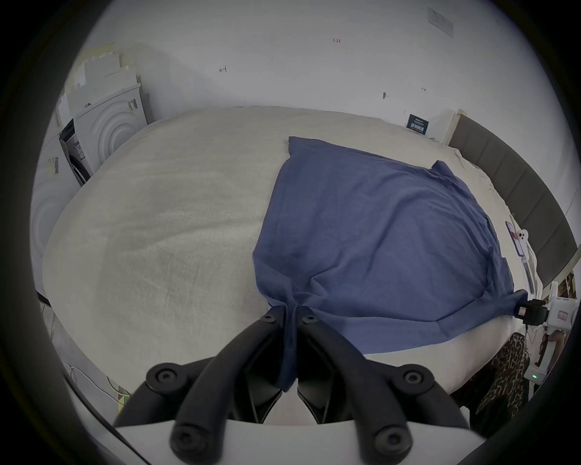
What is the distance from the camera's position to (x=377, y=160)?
38.3cm

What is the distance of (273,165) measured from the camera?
1.108 ft

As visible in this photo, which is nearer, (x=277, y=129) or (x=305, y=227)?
(x=305, y=227)

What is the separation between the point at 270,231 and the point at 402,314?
0.206 m

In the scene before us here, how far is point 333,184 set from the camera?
30.3 centimetres

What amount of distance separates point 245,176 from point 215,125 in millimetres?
422

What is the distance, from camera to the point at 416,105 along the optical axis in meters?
0.715

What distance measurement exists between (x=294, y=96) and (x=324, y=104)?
0.603 feet

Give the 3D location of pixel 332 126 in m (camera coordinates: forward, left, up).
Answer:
(0.552, -0.154, 0.397)

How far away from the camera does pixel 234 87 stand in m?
0.752

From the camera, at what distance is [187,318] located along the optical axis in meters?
0.157

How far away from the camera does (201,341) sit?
0.473ft

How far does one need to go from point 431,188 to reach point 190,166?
0.603 meters

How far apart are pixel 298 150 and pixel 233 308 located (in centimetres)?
34.9

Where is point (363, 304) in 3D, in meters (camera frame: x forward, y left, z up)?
(0.176, -0.084, -0.083)

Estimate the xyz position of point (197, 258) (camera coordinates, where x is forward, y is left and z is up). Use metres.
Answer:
(0.204, 0.123, -0.034)

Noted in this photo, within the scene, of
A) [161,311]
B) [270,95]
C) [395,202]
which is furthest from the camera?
[270,95]

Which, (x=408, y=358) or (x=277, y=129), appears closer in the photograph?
(x=408, y=358)

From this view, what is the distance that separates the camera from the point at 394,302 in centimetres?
17.9

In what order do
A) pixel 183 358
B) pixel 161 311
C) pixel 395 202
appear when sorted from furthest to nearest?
pixel 395 202 > pixel 161 311 > pixel 183 358

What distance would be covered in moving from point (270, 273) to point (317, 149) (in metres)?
0.330

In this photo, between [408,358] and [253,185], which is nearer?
[408,358]

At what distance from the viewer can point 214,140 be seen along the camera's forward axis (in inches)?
16.73
